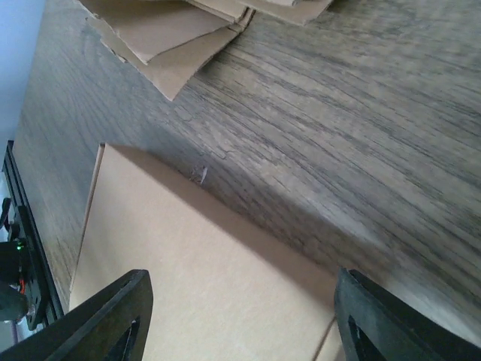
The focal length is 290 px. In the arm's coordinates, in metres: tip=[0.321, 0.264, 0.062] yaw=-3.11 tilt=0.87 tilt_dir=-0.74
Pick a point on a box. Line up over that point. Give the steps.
Box: at (239, 297)
Going straight down, the gripper lands at: (288, 274)
Gap right in the picture ≈ -0.024 m
Gap up in the picture ≈ -0.012 m
Picture right, in the arm's axes = (cos(yaw), sin(yaw)) = (cos(-3.11), sin(-3.11)) = (-1.000, -0.032)
Picture up, in the arm's axes = (-sin(yaw), cos(yaw)) = (0.032, -1.000)
Move = gap right × picture right + gap up × picture up = -0.024 × (-1.000, -0.032) + (-0.012) × (0.032, -1.000) = (0.024, 0.013) m
New position = tip + move = (0.321, 0.264) + (0.024, 0.013) = (0.345, 0.277) m
Distance to move = √(0.024² + 0.013²) = 0.027 m
Already lined up (within 0.02 m)? 0.027 ≥ 0.02, so no
